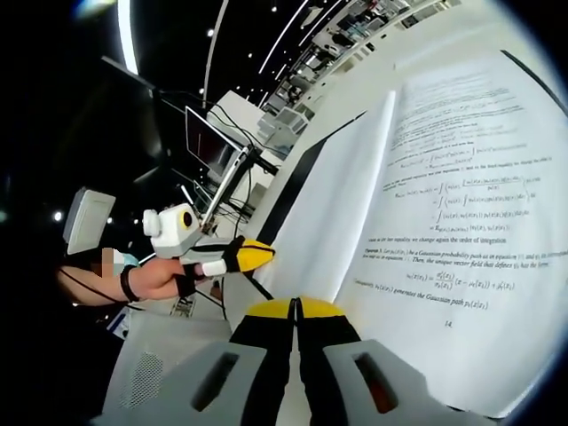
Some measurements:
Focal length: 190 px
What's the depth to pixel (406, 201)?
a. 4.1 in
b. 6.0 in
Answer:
a. 4.1 in
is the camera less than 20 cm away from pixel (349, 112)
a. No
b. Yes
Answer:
a. No
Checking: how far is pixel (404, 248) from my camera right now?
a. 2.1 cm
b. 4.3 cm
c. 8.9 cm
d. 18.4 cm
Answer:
c. 8.9 cm
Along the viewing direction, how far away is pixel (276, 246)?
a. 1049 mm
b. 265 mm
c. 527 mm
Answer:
b. 265 mm
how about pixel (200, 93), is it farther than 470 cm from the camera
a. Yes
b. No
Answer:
b. No
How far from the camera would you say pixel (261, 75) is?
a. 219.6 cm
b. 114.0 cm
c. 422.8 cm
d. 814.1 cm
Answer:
c. 422.8 cm
